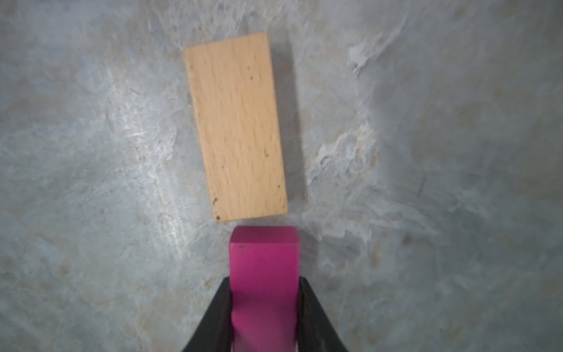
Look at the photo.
In the gripper's frame, the pink block at pixel <262, 247> sits relative to its pointing line, up or down, at 3 cm up.
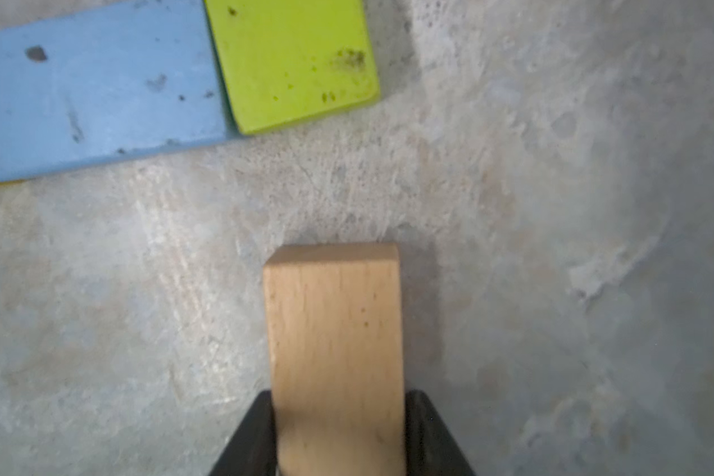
In the gripper's frame, the striped blue block at pixel <95, 86> sits relative to its pointing line, up or down, at 7 cm up.
